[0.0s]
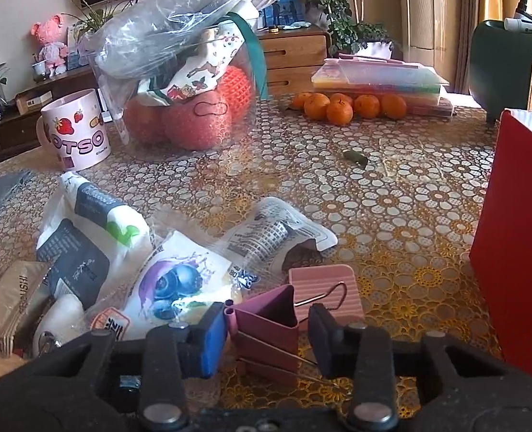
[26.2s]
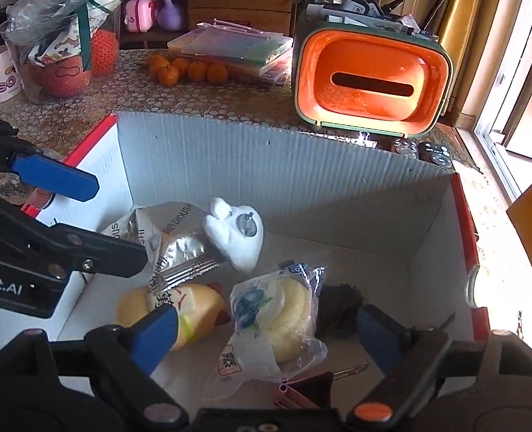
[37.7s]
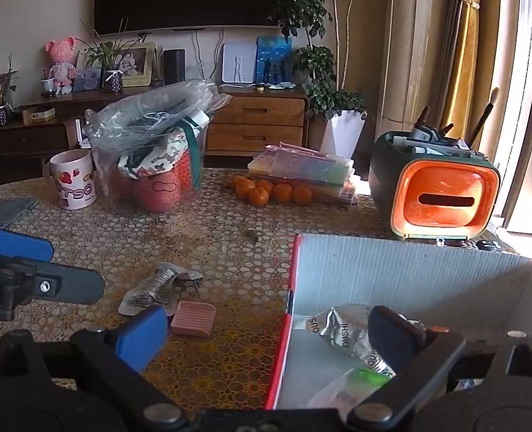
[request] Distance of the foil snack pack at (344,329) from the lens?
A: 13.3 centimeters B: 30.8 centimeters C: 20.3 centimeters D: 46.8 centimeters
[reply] B
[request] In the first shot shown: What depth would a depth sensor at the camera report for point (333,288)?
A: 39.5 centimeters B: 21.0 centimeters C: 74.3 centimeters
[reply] B
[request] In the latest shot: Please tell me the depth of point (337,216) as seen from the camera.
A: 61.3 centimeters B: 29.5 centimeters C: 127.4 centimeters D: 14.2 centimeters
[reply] A
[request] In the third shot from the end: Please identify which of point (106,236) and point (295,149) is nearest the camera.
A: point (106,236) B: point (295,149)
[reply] A
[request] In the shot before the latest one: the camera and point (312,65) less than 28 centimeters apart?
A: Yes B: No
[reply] B
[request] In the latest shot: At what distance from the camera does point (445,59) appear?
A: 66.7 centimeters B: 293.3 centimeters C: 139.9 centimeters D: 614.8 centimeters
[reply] C
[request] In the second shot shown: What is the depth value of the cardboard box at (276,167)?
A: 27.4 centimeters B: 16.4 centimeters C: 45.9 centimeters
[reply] A
